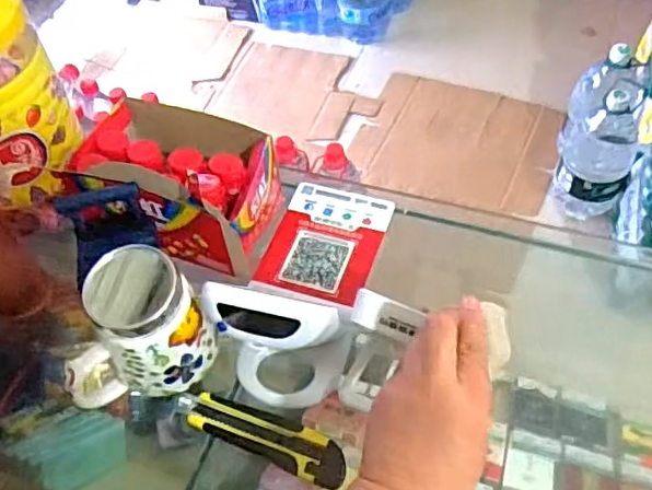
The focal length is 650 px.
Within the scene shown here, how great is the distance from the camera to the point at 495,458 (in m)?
0.74

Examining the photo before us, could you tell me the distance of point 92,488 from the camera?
2.211 feet

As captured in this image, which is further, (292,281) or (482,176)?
(482,176)

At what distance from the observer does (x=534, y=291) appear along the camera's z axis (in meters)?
1.63

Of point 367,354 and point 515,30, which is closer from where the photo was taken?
point 367,354

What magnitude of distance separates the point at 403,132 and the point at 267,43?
553 mm

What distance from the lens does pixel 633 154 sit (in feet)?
5.09

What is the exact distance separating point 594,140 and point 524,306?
441 mm

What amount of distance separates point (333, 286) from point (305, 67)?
1.50m

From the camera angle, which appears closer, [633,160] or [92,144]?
[92,144]

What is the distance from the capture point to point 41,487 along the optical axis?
0.63m

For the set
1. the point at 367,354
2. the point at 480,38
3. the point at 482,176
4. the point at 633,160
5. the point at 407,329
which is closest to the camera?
the point at 407,329

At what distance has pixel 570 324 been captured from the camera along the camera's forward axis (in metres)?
1.58

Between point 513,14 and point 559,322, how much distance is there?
1.06 metres

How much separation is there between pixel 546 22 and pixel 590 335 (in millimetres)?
1035

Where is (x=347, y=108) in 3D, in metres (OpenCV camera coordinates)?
(0.064, -0.406, 1.941)

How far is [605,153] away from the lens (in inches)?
61.97

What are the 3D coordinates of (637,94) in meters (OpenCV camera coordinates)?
(0.756, -0.366, 1.582)

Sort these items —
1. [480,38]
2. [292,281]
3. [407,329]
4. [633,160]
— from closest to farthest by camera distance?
[407,329]
[292,281]
[633,160]
[480,38]

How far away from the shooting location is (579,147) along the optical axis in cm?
159.7

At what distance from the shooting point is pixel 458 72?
6.667 feet

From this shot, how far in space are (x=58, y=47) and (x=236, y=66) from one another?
61.5cm

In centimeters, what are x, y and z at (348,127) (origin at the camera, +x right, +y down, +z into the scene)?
(6.6, -34.4, 190.5)
